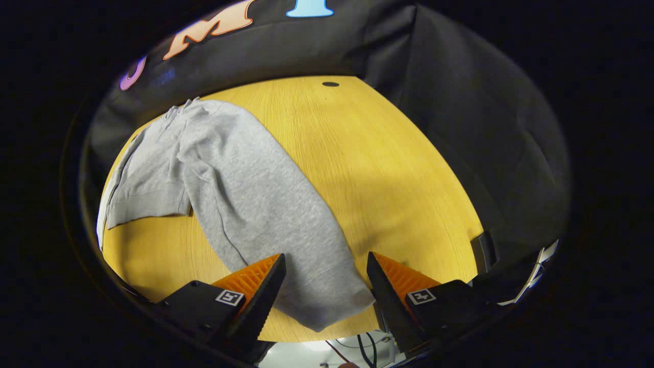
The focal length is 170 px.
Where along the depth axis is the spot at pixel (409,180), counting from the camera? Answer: Roughly 8.7 in.
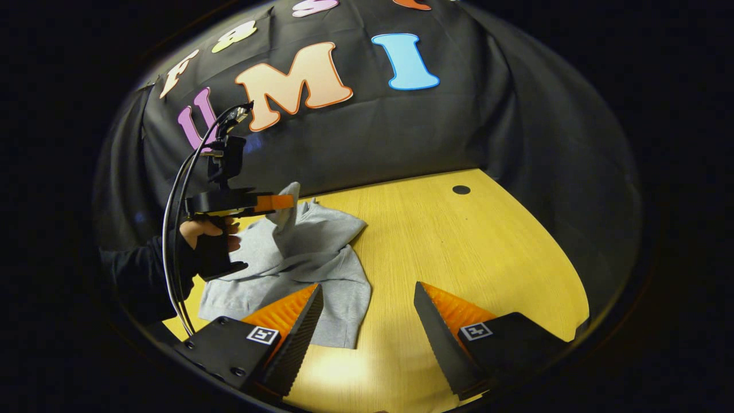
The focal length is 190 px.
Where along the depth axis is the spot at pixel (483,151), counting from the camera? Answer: Roughly 22.1 in.
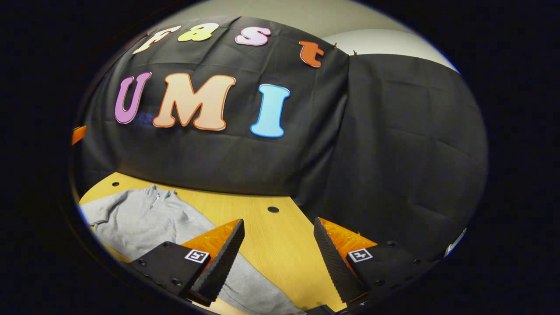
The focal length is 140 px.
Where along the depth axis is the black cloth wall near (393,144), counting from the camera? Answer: Roughly 20.5 in.
